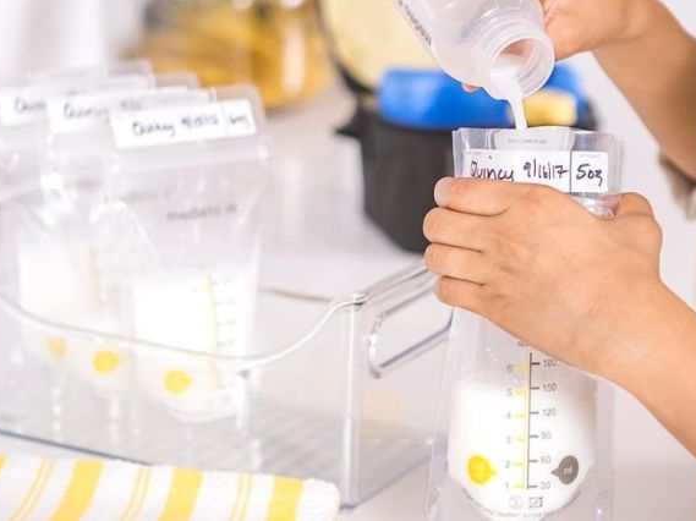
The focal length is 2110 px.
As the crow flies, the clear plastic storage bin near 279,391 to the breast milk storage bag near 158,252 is 10.7 cm.
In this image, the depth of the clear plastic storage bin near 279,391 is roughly 120.6 cm.
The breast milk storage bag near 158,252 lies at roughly 121.7 cm from the camera.
